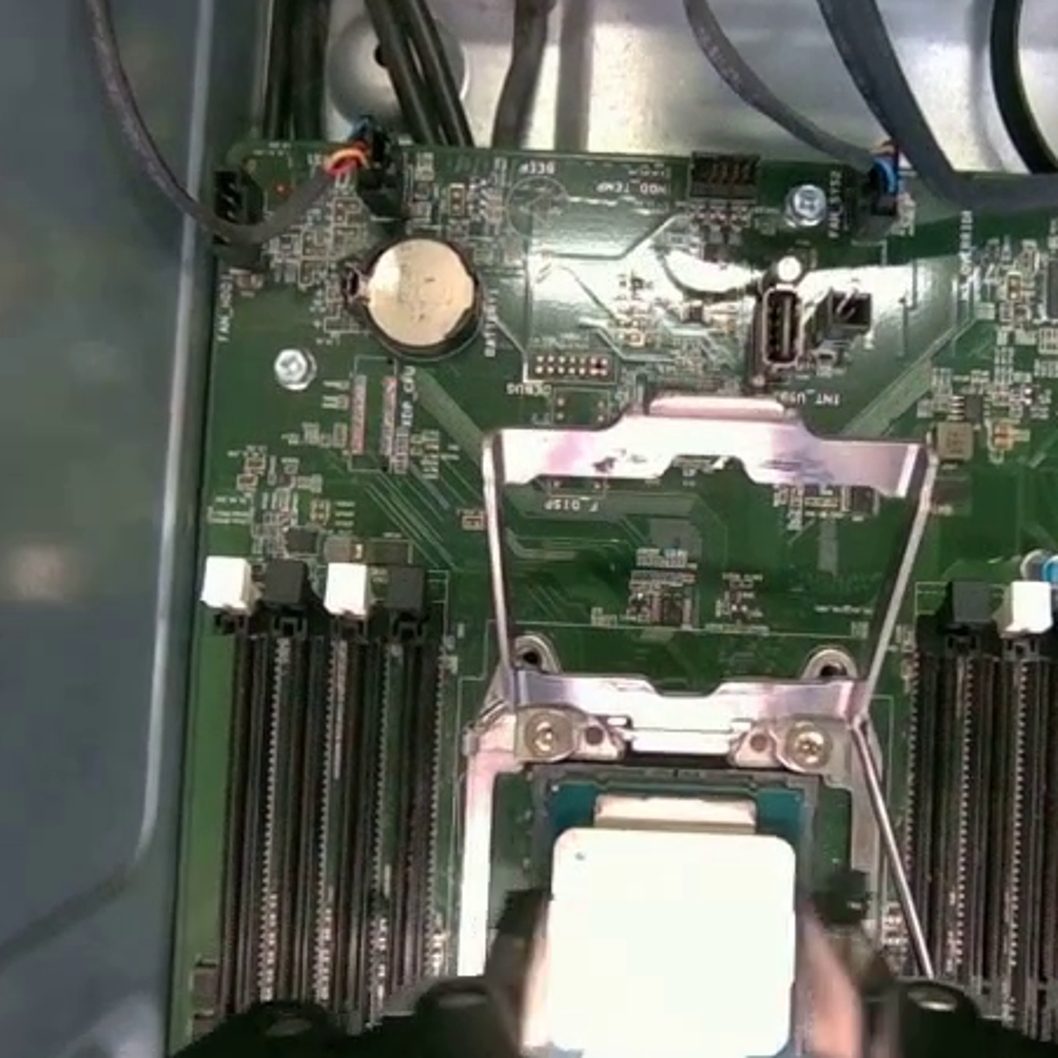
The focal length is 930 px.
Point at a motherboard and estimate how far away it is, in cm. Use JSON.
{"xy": [848, 519], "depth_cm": 17.4}
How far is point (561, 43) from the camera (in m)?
0.193
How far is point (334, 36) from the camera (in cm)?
19.5
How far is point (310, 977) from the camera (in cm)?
16.9
